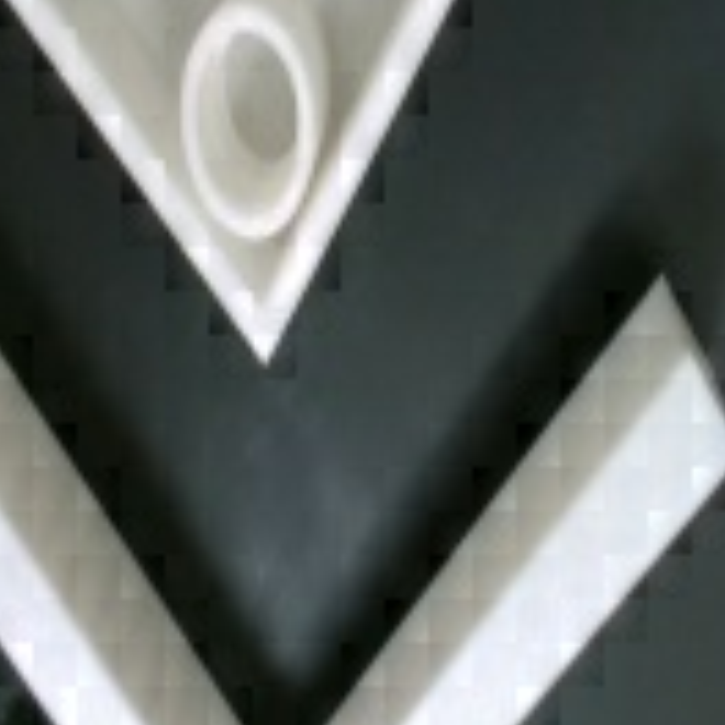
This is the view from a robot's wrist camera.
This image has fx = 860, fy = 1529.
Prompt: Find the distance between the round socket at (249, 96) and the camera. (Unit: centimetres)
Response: Roughly 22.9 cm.

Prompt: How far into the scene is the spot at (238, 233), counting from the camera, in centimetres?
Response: The camera is 21.1 cm from the spot at (238, 233).

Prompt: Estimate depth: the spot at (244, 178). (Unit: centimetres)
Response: Roughly 22.1 cm.

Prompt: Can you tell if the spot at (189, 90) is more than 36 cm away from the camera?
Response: no

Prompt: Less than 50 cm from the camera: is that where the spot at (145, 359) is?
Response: yes

